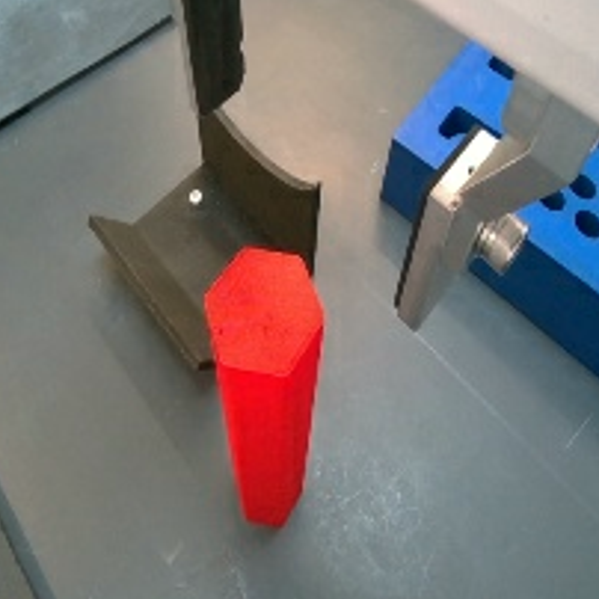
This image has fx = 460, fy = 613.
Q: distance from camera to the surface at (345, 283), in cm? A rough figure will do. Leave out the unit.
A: 34
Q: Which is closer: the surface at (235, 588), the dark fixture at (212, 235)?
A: surface at (235, 588)
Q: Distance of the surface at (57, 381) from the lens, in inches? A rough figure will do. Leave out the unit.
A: 12
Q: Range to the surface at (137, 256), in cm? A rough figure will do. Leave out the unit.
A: 31
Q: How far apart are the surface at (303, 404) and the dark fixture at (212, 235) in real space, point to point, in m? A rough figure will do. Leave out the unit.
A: 0.19
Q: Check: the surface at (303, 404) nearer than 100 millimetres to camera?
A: No.
